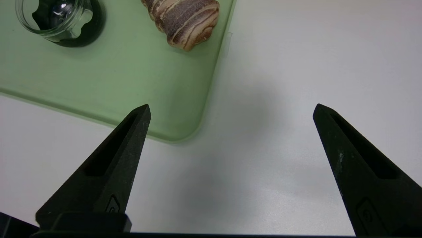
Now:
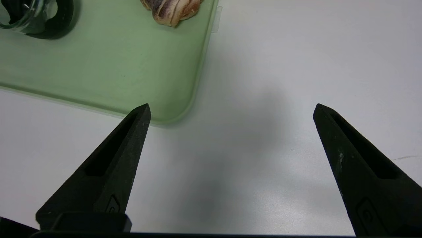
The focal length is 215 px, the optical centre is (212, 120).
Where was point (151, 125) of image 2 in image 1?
[162, 141]
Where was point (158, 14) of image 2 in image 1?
[172, 40]
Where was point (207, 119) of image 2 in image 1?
[214, 139]
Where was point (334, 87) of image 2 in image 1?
hidden
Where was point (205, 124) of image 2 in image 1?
[212, 144]
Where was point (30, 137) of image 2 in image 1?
[49, 145]
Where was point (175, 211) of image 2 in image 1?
[181, 222]
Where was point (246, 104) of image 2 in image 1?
[251, 127]
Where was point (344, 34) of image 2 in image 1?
[345, 67]
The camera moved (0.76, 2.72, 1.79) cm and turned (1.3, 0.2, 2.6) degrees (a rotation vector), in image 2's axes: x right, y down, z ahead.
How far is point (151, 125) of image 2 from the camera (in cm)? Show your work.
Same point in image 1: (162, 141)
Lens distortion: small
With the camera's turn undone = (162, 141) rotated by (-1.3, -0.2, -2.6) degrees = (162, 148)
Shift in y = 148 - 125 = 23 px
Pixels from centre = 148 - 120 = 28 px
Depth = (focal length · move down - pixels from centre · move ahead) / shift = (215 · 2.72 - 28 · 1.79) / 23 = (584.8 - 50.12) / 23 = 534.68 / 23 = 23.2 cm
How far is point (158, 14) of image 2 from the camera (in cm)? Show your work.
Same point in image 1: (172, 40)
Lens distortion: small
With the camera's turn undone = (172, 40) rotated by (-1.3, -0.2, -2.6) degrees = (168, 47)
Shift in y = 47 - 14 = 33 px
Pixels from centre = 47 - 120 = -73 px
Depth = (focal length · move down - pixels from centre · move ahead) / shift = (215 · 2.72 - (-73) · 1.79) / 33 = (584.8 - (-130.67)) / 33 = 715.47 / 33 = 21.7 cm
